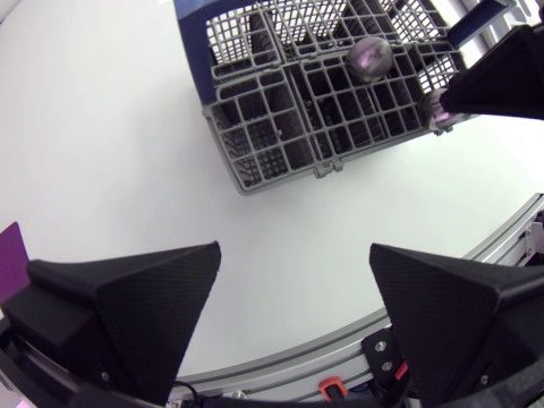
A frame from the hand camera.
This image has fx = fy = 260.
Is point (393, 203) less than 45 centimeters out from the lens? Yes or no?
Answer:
yes
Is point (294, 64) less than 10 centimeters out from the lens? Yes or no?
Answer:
no
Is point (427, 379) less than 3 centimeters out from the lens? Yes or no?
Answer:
no
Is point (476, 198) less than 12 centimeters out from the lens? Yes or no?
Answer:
no
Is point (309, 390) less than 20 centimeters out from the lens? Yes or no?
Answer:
no
